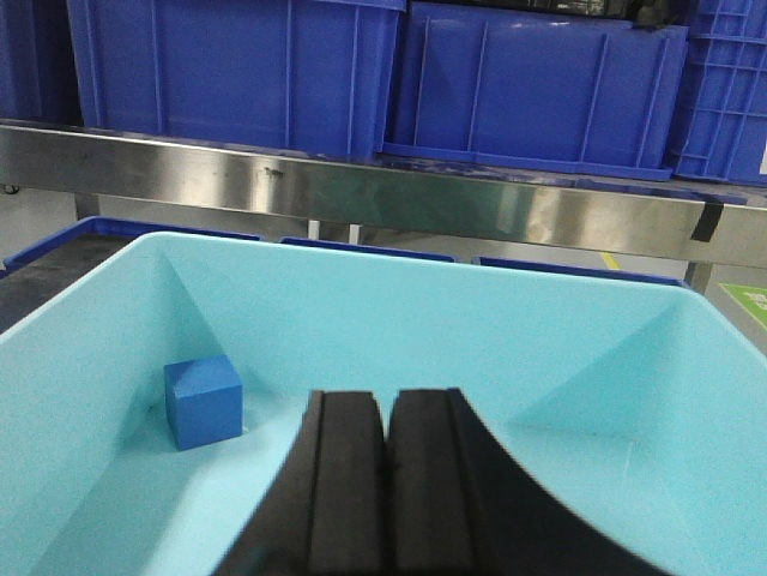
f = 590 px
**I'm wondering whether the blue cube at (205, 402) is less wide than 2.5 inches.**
yes

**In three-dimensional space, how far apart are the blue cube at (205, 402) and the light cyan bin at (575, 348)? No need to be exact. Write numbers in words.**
eight inches

